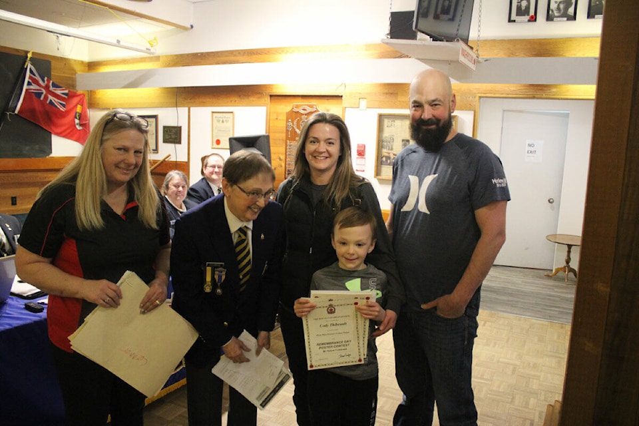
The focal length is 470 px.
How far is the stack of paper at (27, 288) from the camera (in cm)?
273.2
